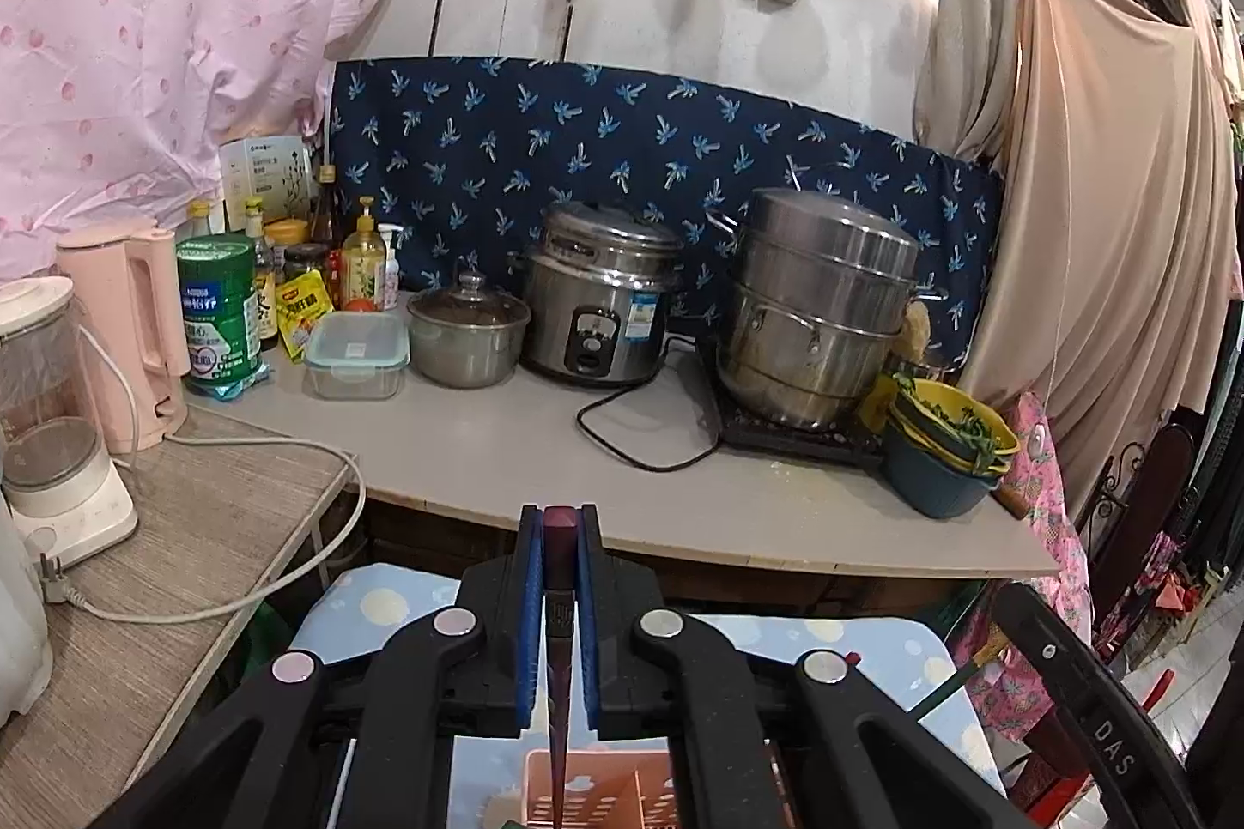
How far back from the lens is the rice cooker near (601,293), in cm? 75.2 centimetres
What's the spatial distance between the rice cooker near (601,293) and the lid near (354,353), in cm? 35.6 centimetres
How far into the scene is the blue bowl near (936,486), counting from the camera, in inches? 23.9 inches
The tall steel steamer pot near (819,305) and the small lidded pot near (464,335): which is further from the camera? the small lidded pot
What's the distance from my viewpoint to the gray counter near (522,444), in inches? 26.5 inches
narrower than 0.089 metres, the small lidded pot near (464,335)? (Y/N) N
